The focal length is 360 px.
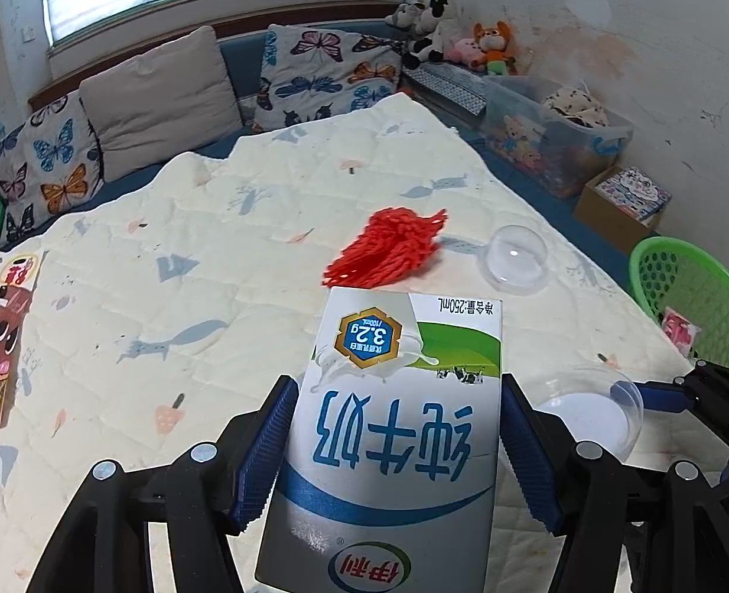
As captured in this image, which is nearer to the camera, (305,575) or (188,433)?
(305,575)

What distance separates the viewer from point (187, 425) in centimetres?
22.3

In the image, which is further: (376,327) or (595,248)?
(595,248)

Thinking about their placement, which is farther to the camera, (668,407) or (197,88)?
(197,88)

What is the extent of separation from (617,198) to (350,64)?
1.117m

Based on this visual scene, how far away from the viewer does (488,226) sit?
353mm

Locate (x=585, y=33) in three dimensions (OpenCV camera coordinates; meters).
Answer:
(0.695, -0.853, 0.783)

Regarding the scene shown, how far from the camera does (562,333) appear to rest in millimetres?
265

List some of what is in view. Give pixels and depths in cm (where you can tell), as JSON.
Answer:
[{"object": "quilted table", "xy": [170, 300], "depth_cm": 29.7}, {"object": "green basket", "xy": [696, 300], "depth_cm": 41.1}, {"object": "dome lid", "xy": [516, 259], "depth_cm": 31.9}, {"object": "red mesh", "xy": [389, 250]}]

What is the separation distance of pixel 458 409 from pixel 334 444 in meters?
0.037

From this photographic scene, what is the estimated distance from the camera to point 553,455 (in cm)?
7.3

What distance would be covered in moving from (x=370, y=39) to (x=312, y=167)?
126.5 centimetres

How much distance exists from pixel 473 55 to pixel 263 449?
5.012ft

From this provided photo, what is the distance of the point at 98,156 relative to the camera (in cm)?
109.4

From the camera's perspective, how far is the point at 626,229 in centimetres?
73.6

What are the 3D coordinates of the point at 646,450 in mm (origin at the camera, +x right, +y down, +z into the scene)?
(205, 117, 191)

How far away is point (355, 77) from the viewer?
1.280 meters

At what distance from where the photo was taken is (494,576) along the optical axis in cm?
15.5
